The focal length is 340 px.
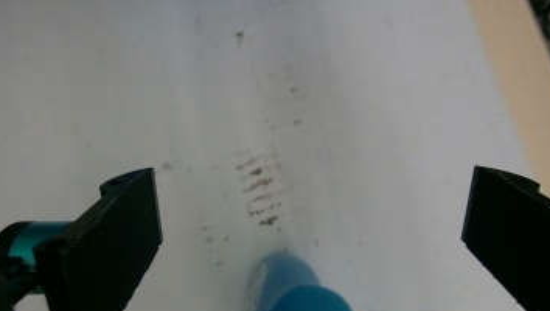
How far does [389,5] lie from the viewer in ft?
1.163

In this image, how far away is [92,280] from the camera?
6.7 centimetres

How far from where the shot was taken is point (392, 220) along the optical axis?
0.313m

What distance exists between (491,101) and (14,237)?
397 mm

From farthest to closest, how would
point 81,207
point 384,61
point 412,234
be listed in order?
point 384,61 → point 412,234 → point 81,207

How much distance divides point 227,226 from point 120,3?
0.238 meters

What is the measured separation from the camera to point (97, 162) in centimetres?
29.9

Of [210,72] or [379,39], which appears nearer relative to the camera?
[210,72]

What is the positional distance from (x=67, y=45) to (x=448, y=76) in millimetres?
374

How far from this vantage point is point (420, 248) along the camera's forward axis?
311 mm

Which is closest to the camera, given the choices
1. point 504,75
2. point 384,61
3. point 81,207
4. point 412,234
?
point 81,207

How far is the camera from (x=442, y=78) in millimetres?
345

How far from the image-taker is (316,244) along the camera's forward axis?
0.303m

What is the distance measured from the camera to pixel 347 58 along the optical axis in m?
0.339

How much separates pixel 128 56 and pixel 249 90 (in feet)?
0.390

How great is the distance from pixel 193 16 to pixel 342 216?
0.241 meters

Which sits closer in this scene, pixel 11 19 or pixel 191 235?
pixel 191 235

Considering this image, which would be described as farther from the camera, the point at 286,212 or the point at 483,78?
the point at 483,78

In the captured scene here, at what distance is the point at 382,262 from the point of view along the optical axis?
1.004 ft

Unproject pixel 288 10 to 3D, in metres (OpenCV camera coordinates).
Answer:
(0.013, -0.147, 0.342)

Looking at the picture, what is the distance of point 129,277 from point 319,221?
24.1cm

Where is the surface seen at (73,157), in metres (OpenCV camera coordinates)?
(-0.179, 0.002, 0.298)

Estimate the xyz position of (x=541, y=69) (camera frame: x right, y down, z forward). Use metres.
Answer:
(0.298, -0.096, 0.376)
